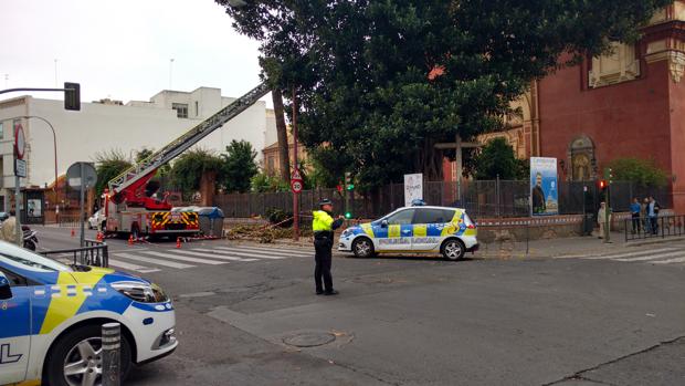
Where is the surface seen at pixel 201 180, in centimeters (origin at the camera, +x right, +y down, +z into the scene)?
(-968, -84, 3978)

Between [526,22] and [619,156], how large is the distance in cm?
1389

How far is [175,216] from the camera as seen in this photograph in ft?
86.4

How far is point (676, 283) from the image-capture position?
11320mm

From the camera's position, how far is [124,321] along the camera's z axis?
516 cm

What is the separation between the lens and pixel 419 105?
21.1 m

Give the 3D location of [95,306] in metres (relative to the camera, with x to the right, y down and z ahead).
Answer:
(-2.13, 0.98, 4.98)

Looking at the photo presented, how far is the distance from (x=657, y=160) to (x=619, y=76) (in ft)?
17.0

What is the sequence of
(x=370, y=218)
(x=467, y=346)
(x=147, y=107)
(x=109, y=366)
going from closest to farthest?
1. (x=109, y=366)
2. (x=467, y=346)
3. (x=370, y=218)
4. (x=147, y=107)

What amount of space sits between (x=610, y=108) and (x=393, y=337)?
99.4ft

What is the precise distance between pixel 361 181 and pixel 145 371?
19.2 m

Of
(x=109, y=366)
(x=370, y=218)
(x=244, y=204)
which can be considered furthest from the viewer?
(x=244, y=204)

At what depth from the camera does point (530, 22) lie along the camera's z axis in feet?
72.2

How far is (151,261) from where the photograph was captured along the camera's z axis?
17.1 m

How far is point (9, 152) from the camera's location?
65.4m

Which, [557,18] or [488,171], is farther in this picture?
[488,171]

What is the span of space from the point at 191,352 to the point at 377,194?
18894mm

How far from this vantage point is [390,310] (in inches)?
347

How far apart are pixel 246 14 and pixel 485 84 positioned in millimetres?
11862

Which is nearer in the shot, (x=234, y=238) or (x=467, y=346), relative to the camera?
(x=467, y=346)

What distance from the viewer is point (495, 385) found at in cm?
525

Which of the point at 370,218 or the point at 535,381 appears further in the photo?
the point at 370,218

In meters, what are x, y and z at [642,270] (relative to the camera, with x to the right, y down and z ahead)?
(6.92, 1.78, 13.36)
